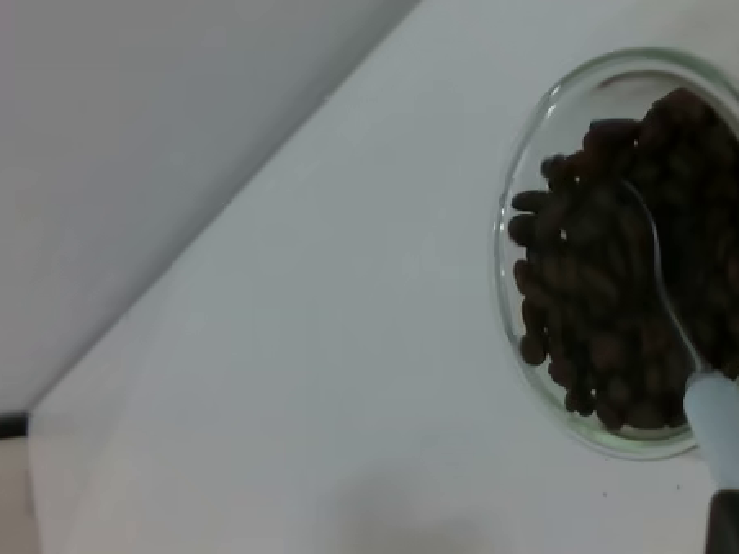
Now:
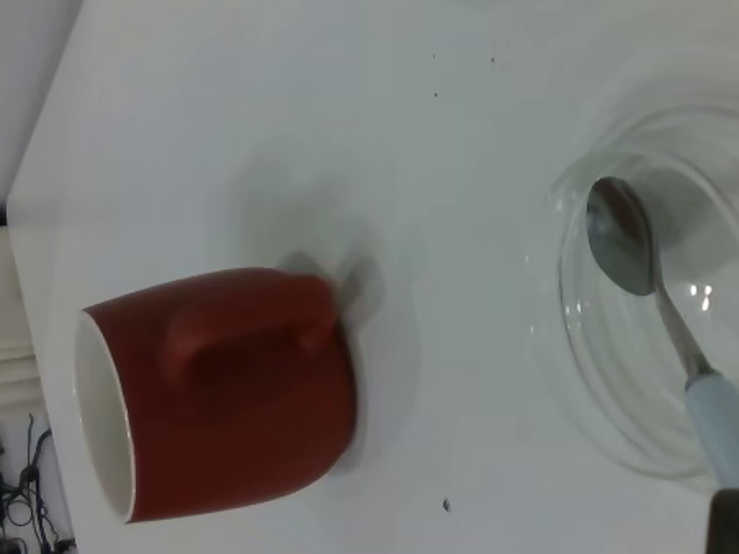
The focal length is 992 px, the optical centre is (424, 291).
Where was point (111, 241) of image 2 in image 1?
[167, 493]
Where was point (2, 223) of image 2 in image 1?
[21, 433]
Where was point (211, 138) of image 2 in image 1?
[316, 438]
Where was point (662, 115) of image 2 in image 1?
out of view
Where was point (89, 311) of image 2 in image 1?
out of view
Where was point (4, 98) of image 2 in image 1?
[61, 333]
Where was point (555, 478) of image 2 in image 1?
out of view
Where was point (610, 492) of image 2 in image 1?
out of view
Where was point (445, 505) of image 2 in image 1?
out of view
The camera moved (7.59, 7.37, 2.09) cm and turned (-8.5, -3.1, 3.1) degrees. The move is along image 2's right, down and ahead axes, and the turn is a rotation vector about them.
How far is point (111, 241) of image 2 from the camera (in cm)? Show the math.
Same point in image 1: (167, 493)
Lens distortion: small
With the camera's turn undone = (167, 493) rotated by (8.5, 3.1, -3.1) degrees = (235, 353)
Shift in x = 235 - 111 = 124 px
Pixels from centre = 235 - 424 = -189 px
Depth = (focal length * move right - pixels from centre * move ahead) / shift = (992 * 7.59 - (-189) * 2.09) / 124 = (7529.28 - (-395.01)) / 124 = 7924.29 / 124 = 63.9 cm
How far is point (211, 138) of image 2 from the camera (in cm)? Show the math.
Same point in image 1: (316, 438)
Lens distortion: small
With the camera's turn undone = (316, 438) rotated by (8.5, 3.1, -3.1) degrees = (375, 294)
Shift in x = 375 - 211 = 164 px
Pixels from centre = 375 - 424 = -49 px
Depth = (focal length * move right - pixels from centre * move ahead) / shift = (992 * 7.59 - (-49) * 2.09) / 164 = (7529.28 - (-102.41)) / 164 = 7631.69 / 164 = 46.5 cm
